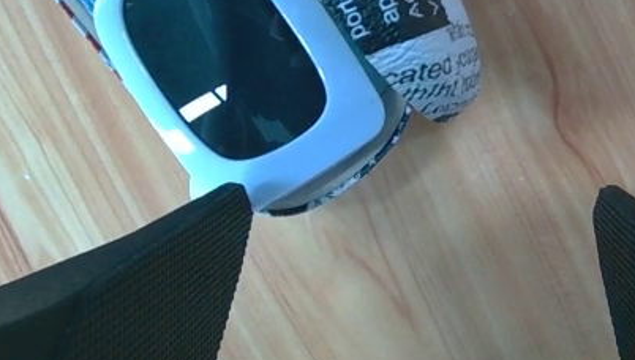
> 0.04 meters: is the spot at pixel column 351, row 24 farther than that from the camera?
Yes
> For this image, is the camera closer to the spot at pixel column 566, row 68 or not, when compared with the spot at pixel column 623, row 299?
No
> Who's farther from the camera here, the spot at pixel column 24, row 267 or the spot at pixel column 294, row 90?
The spot at pixel column 24, row 267
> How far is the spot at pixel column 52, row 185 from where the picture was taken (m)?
Around 0.235 meters
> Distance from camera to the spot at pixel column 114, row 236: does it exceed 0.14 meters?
Yes
